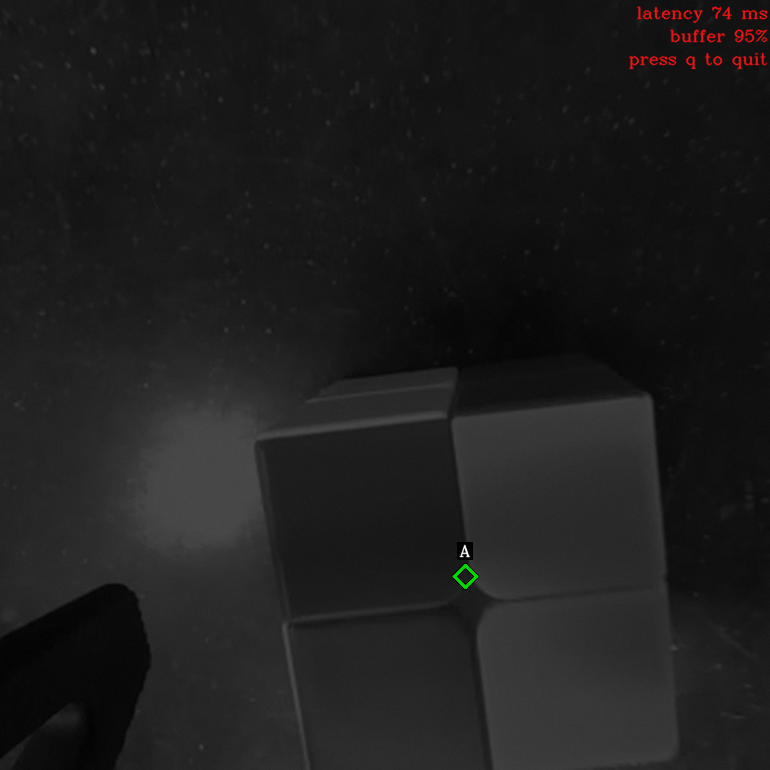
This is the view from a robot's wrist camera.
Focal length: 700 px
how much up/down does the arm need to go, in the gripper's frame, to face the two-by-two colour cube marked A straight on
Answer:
1.3 cm up
